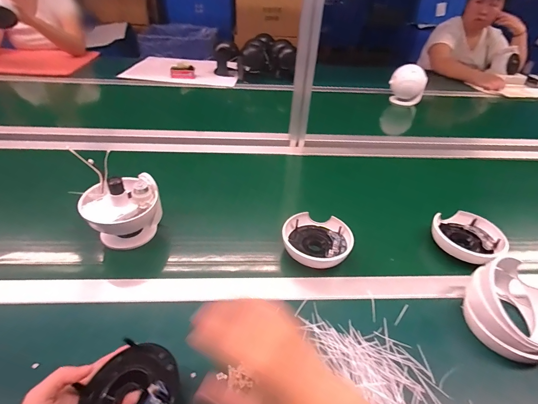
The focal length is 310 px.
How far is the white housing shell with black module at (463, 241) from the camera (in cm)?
55.4
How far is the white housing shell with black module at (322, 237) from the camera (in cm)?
52.6
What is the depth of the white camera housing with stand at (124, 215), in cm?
51.3
